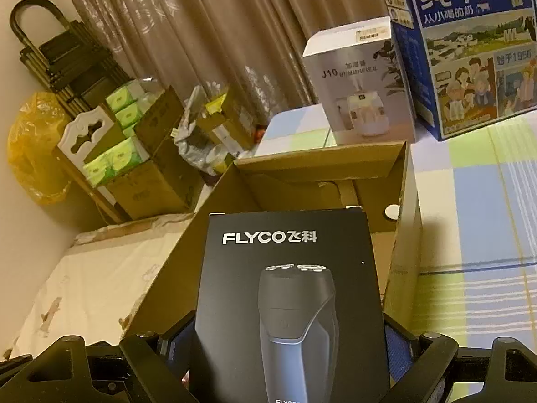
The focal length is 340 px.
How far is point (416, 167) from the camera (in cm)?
46.7
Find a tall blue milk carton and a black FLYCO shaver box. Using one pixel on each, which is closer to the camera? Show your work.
Tall blue milk carton: pixel (462, 12), depth ≈ 33.8 cm
Black FLYCO shaver box: pixel (289, 331), depth ≈ 10.4 cm
Comparison: 10.4 < 33.8
Closer: black FLYCO shaver box
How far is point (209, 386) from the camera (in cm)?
10.0
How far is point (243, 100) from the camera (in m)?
1.617
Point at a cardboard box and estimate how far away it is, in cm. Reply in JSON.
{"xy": [353, 66], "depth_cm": 43.1}
